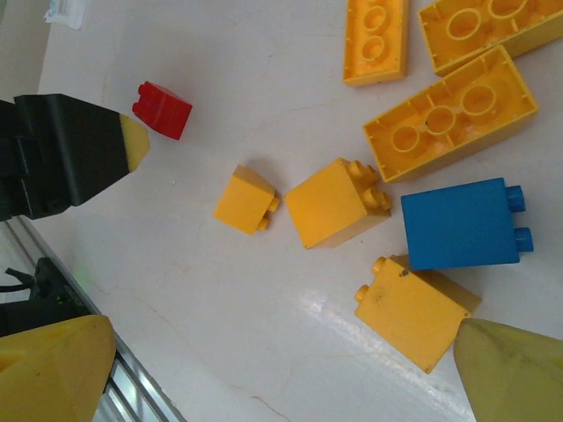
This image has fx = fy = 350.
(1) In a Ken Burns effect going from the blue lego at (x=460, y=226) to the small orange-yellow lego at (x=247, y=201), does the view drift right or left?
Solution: Left
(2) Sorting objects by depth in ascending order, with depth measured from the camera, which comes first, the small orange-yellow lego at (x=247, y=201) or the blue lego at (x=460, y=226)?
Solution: The blue lego
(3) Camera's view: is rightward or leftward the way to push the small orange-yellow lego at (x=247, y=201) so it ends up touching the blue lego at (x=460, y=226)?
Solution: Rightward
